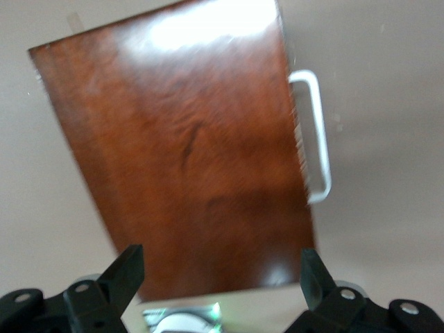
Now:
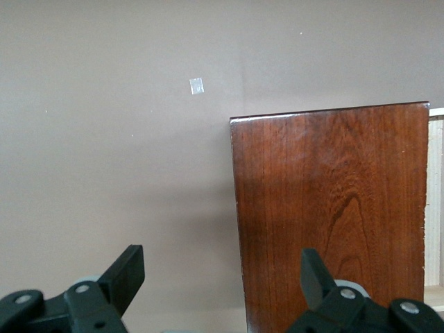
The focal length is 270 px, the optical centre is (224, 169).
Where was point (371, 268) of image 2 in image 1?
[244, 210]
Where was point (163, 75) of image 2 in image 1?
[34, 17]
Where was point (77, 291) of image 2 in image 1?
on the gripper
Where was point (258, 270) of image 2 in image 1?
[118, 224]
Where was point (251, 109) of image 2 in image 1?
hidden
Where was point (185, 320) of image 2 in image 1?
hidden
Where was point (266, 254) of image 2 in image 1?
[120, 206]
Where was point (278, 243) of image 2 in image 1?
[129, 192]
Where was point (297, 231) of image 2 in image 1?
[145, 176]
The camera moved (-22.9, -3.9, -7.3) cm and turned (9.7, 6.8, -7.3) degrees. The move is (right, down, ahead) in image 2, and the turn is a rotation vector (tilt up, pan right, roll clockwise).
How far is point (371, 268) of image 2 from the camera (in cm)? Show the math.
Match in image 1: (244, 210)
Lens distortion: small
With the camera's turn undone = (244, 210) rotated by (-9.7, -6.8, 7.3) degrees = (203, 259)
Shift in x = 203 - 371 = -168 px
Pixels from centre = 203 - 224 = -21 px
Depth = (focal length * move right - pixels from centre * move ahead) / shift = (270 * (-22.9) - (-21) * (-7.3)) / (-168) = (-6183 - 153.3) / (-168) = -6336.3 / (-168) = 37.7 cm
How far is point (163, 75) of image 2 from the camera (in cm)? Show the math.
Match in image 1: (34, 17)
Lens distortion: small
With the camera's turn undone = (34, 17) rotated by (-9.7, -6.8, 7.3) degrees = (20, 38)
Shift in x = 20 - 163 = -143 px
Pixels from centre = 20 - 224 = -204 px
Depth = (focal length * move right - pixels from centre * move ahead) / shift = (270 * (-22.9) - (-204) * (-7.3)) / (-143) = (-6183 - 1489.2) / (-143) = -7672.2 / (-143) = 53.7 cm
